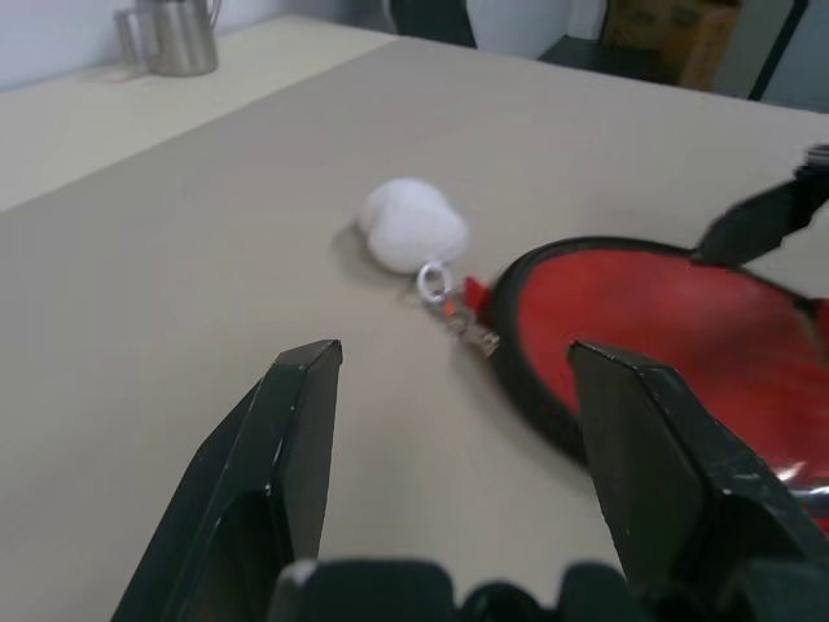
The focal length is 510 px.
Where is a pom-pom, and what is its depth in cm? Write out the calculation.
Position in the image: (412, 224)
Edges: (374, 257), (447, 198)
Apparent size = √((447 − 374)² + (257 − 198)²) = 94 px
Real size ≈ 5.4 cm
Distance = focal length × real size / apparent size = 510 × 5.4 / 94 = 29.3 cm
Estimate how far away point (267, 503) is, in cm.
6.1
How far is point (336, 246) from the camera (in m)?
0.304
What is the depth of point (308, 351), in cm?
8.7
